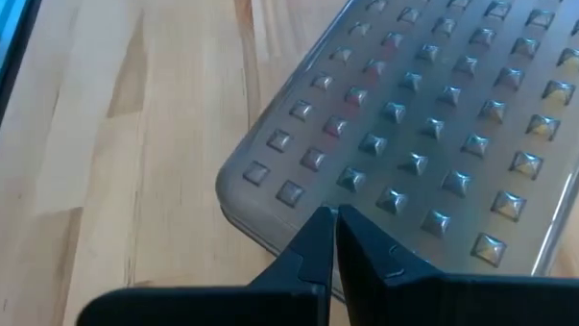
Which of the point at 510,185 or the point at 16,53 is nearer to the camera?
the point at 510,185

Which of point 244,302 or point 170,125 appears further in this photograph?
point 170,125

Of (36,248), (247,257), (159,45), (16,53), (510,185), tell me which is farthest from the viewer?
(16,53)

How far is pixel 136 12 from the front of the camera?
0.850ft

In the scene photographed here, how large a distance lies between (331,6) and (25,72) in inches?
9.83

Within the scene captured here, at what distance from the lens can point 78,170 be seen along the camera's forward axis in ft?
0.69

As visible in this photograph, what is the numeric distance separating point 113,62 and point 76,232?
5.10 inches

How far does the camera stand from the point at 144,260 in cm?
17.5

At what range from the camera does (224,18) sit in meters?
0.23

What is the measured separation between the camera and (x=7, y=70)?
0.869 feet

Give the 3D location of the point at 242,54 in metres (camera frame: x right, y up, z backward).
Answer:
(-0.032, 0.075, -0.218)

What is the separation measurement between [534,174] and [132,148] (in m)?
0.21

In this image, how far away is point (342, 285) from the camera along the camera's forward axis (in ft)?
0.29

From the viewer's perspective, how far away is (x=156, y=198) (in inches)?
7.43

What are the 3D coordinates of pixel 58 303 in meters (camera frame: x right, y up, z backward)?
(-0.129, -0.078, -0.176)

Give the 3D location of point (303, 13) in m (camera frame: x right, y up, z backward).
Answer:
(0.010, 0.105, -0.221)

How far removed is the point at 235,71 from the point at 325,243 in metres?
0.17

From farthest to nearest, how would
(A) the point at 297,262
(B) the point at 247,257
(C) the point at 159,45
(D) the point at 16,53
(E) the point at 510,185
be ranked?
(D) the point at 16,53, (C) the point at 159,45, (B) the point at 247,257, (E) the point at 510,185, (A) the point at 297,262

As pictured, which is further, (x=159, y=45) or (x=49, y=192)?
(x=159, y=45)

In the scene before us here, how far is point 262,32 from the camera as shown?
222 mm

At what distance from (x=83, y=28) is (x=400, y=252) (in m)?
0.31

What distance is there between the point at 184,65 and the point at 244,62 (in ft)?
0.15

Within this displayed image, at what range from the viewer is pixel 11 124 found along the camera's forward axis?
0.24 meters
